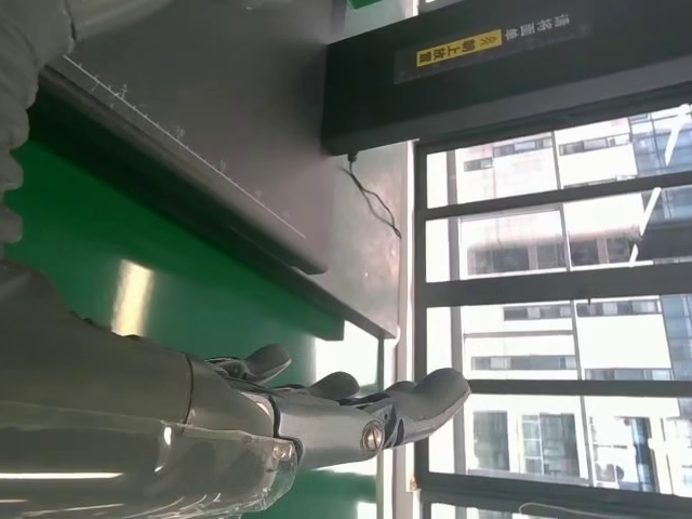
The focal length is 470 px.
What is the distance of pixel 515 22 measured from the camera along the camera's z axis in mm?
486

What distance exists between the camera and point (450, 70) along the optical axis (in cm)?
50.2

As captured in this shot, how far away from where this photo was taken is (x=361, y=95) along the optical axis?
1.777 ft

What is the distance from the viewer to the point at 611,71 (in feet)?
1.403

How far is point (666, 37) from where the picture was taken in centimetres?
41.3

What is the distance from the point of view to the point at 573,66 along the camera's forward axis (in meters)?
0.445

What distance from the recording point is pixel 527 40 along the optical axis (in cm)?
47.4

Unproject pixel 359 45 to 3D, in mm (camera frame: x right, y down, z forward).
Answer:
(16, -260, 569)

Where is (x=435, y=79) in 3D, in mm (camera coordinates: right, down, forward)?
(96, -195, 506)

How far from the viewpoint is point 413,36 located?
1.765ft

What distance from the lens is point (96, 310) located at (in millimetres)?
365
